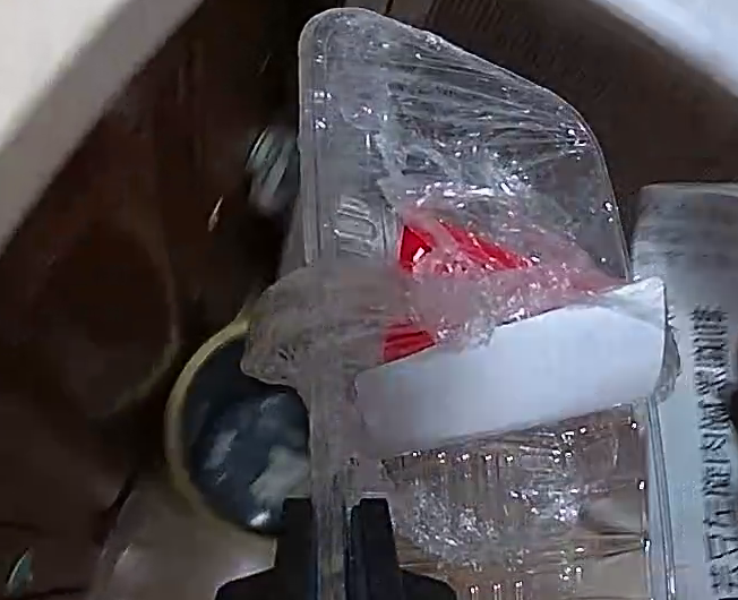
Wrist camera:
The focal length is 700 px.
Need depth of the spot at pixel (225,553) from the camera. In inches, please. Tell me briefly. In this image, the depth of the spot at pixel (225,553) is roughly 32.6 inches.
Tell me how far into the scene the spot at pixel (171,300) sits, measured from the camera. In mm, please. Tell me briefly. The range from the camera to the spot at pixel (171,300) is 517 millimetres.
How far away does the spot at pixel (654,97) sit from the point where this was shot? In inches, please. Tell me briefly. The spot at pixel (654,97) appears at a camera distance of 10.6 inches.
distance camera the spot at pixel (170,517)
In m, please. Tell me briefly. The z-distance from the camera to the spot at pixel (170,517) is 0.827 metres.
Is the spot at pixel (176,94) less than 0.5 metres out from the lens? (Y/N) Y
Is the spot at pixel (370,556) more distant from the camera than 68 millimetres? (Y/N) Y
